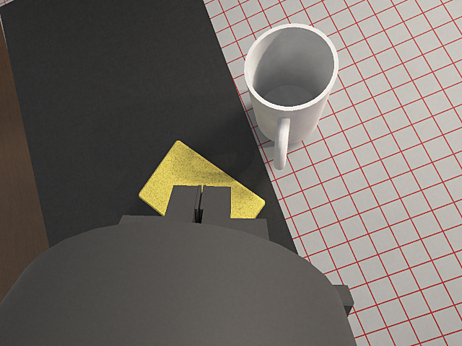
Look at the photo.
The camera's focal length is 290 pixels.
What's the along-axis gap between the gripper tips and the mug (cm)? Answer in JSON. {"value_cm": 21.5}
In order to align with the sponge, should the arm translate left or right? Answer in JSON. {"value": "left"}
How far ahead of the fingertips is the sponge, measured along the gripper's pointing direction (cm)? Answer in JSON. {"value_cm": 14.7}
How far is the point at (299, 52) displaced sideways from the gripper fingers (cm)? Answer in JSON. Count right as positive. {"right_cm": 7.0}
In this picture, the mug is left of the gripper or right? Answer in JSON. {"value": "right"}
